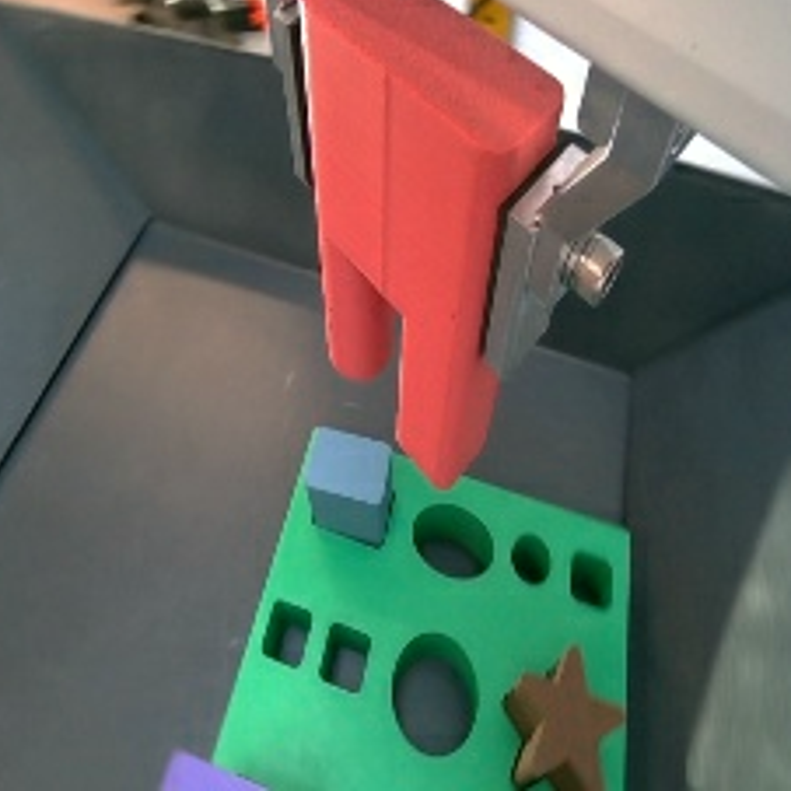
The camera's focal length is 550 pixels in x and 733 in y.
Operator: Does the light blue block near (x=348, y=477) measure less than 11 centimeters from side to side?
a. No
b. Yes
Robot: b. Yes
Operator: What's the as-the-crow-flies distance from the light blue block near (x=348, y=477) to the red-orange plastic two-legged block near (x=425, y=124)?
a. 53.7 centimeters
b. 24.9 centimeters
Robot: b. 24.9 centimeters
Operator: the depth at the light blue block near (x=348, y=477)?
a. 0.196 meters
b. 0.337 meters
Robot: b. 0.337 meters
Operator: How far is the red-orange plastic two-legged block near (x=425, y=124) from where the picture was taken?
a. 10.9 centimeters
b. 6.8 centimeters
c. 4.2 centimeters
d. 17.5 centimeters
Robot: a. 10.9 centimeters
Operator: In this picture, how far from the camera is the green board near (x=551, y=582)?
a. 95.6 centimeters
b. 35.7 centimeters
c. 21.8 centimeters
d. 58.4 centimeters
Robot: b. 35.7 centimeters
